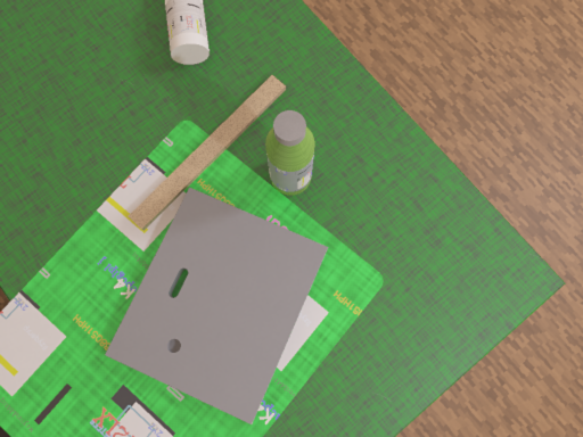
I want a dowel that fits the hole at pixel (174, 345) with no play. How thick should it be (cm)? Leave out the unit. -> 1.5
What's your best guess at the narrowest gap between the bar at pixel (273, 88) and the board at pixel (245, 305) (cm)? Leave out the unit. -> 0.7
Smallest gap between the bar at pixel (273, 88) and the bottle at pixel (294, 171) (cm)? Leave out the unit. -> 5.6
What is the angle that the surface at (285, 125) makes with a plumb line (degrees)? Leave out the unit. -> 90
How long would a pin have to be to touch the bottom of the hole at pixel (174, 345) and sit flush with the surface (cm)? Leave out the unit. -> 0.8
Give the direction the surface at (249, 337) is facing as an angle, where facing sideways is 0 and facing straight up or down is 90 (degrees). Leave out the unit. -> 90
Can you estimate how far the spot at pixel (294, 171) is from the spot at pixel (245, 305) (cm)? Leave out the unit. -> 16.0
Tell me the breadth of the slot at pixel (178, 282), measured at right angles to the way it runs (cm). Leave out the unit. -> 1.1
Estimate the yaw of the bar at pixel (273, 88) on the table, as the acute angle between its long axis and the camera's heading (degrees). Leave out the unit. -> 44
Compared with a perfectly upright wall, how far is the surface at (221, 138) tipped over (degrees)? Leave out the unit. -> 89
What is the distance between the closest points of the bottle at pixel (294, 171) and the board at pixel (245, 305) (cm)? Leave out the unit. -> 4.0
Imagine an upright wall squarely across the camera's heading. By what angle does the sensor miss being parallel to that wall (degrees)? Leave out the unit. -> 77
